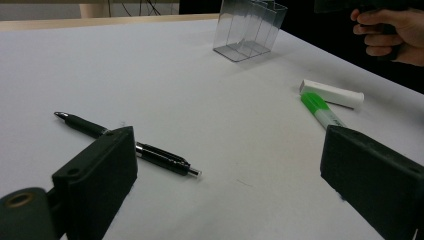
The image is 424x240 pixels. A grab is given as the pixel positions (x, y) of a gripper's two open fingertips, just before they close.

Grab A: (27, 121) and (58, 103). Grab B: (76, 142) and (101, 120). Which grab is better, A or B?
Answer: B

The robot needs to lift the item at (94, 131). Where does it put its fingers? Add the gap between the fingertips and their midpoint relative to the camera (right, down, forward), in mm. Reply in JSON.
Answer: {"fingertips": [[65, 137], [91, 117]], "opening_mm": 32, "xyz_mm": [-125, 6, 204]}

